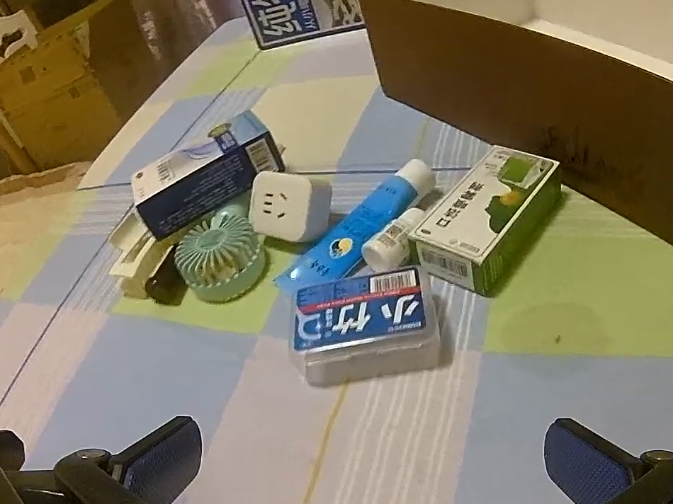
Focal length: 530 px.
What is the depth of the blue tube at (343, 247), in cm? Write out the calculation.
Real size ≈ 13.7 cm
Edge pixels: (290, 295), (430, 170)
Size in pixels = sqrt((430 - 290)^2 + (295 - 170)^2) = 188 px
Distance from the camera = focal length * real size / size in pixels = 530 * 13.7 / 188 = 38.6 cm
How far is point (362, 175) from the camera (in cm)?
43.5
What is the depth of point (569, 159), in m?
0.351
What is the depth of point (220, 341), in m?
0.346
